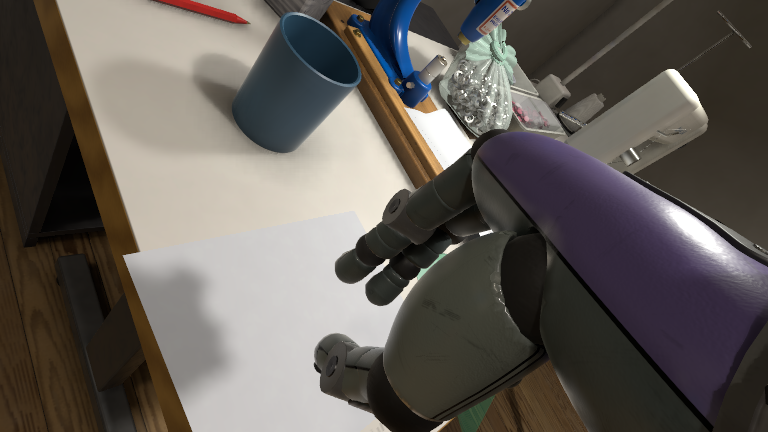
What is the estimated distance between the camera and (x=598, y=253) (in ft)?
0.223

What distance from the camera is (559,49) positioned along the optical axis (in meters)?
2.582

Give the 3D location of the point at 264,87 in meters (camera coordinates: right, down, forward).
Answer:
(-0.091, -0.097, 0.324)

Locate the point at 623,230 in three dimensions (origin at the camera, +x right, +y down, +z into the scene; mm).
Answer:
(39, 2, 69)

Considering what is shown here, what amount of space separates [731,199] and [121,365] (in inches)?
103.17

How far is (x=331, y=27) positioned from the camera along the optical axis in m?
0.537

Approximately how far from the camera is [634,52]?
92.14 inches

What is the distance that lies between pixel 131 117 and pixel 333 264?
178 mm

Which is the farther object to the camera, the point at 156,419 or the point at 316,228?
the point at 156,419

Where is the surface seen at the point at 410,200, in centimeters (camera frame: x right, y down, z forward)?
(0.9, -0.6, 15.2)

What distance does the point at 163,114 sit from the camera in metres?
0.312

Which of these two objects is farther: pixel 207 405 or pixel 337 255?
pixel 337 255

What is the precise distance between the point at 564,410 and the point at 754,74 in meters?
1.821

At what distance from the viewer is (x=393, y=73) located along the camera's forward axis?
54.1 cm

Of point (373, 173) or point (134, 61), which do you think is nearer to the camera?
point (134, 61)

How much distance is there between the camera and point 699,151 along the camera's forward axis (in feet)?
7.214

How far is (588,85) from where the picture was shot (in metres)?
2.500

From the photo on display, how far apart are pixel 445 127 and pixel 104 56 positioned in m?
0.398

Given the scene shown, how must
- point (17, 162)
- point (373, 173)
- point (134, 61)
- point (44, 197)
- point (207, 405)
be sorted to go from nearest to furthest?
point (207, 405) → point (134, 61) → point (373, 173) → point (44, 197) → point (17, 162)

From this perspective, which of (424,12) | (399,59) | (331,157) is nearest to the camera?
(331,157)

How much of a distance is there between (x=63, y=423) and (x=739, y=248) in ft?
3.335

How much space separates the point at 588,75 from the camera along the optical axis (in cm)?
249.5

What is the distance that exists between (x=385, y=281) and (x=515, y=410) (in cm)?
168.9
